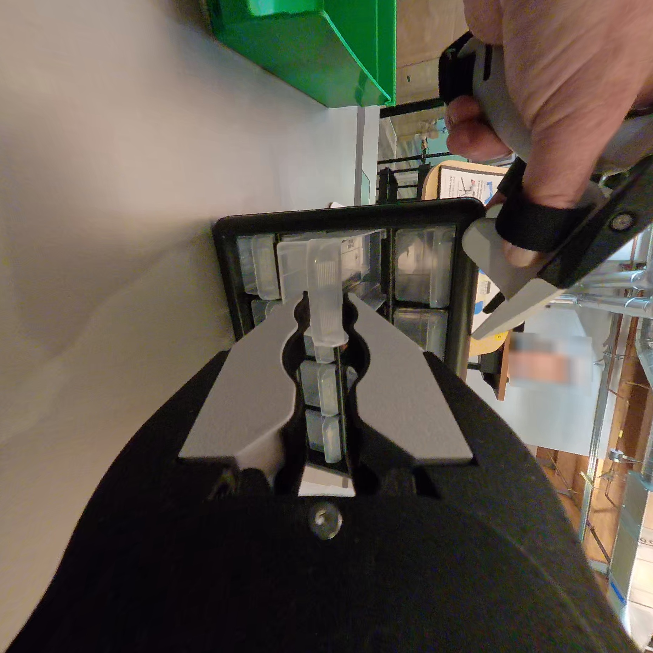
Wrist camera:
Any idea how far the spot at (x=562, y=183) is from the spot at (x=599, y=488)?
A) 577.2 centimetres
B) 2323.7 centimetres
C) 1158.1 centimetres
A
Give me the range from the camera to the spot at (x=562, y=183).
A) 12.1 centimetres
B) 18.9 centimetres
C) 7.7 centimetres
A
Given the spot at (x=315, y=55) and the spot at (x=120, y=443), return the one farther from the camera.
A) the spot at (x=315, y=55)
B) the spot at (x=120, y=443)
A
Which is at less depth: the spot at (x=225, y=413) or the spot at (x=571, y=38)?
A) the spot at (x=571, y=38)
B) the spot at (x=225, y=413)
B
